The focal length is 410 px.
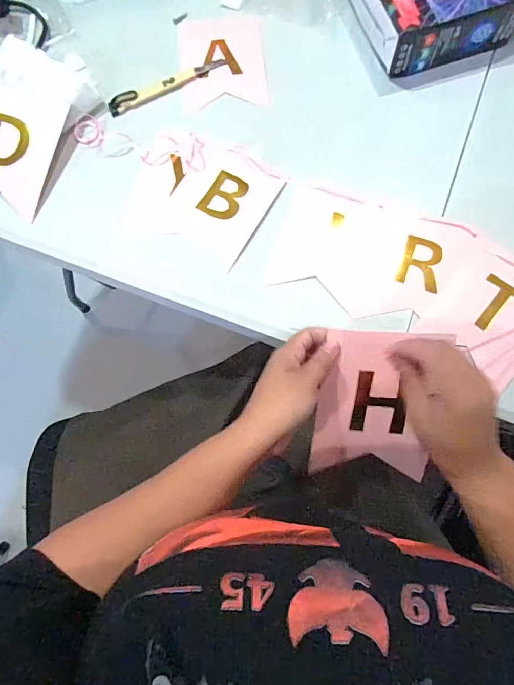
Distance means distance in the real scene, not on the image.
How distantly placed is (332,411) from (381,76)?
1.605 feet

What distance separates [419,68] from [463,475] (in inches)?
21.47

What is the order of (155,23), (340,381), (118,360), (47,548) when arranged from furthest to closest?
(118,360) → (155,23) → (340,381) → (47,548)

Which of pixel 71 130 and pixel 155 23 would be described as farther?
pixel 155 23

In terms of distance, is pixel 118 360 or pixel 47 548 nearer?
pixel 47 548

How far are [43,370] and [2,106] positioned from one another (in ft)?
3.968

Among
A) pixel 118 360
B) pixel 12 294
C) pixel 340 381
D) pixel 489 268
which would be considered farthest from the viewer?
pixel 12 294

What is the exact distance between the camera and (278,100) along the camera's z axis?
0.572 meters

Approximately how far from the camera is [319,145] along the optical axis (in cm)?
55.0

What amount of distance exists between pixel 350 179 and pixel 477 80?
0.239m

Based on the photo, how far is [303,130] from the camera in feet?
1.826

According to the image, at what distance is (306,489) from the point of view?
0.452 metres

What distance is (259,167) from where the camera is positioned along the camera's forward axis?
1.771 ft

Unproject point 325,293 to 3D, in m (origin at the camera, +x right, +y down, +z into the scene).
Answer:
(0.084, -0.060, 0.495)

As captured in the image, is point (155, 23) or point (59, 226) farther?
point (155, 23)

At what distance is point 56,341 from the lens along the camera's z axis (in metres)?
1.555

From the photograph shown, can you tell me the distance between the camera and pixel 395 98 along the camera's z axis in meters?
0.567

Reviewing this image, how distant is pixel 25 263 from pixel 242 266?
1.233 metres

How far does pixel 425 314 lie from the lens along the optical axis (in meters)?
0.485

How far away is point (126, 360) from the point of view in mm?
1238

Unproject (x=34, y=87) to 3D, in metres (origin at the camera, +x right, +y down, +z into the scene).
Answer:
(-0.298, -0.341, 0.545)

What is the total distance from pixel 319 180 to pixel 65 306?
128.9 cm

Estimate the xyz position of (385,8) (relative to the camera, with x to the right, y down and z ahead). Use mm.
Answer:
(165, -430, 525)
